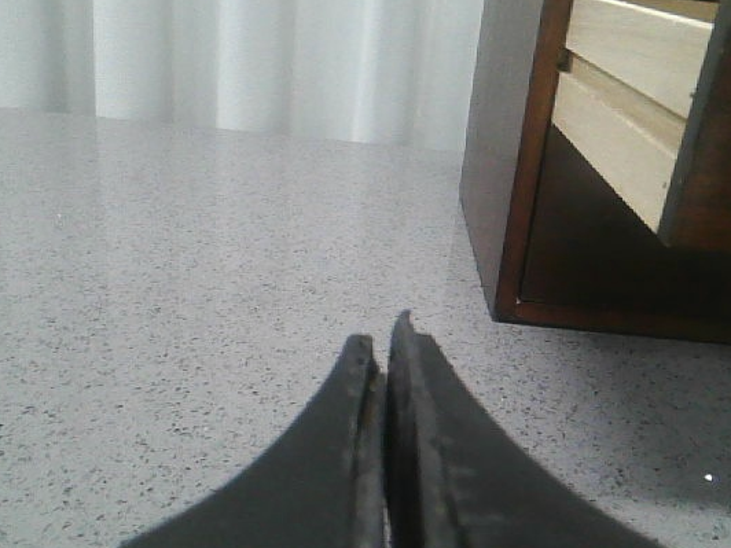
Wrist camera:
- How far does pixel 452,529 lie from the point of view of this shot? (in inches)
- The camera is 2.6in from pixel 452,529.
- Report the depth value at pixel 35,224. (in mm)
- Somewhere near 469mm.
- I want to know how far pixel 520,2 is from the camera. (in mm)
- Estimated at 374mm.
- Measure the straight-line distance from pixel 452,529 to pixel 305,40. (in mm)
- Straight line: 751mm.
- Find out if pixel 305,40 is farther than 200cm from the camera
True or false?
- False
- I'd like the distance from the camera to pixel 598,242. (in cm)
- It's roughly 35.6cm from the lens.
